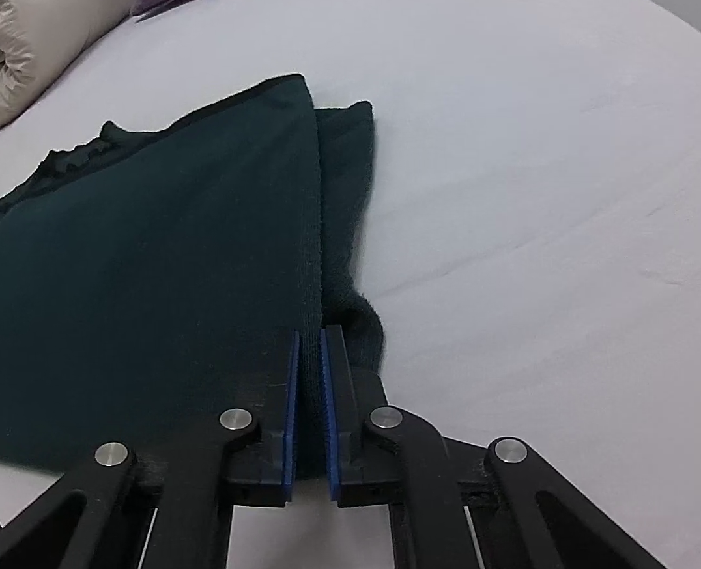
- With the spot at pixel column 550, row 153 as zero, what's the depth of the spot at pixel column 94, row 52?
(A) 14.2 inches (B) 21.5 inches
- A
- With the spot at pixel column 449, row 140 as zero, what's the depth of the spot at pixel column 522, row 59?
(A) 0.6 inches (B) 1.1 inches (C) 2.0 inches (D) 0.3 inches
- C
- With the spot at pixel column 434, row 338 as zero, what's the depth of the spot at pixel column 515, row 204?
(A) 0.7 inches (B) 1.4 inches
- B
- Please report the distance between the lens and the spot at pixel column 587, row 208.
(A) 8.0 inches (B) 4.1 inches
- A
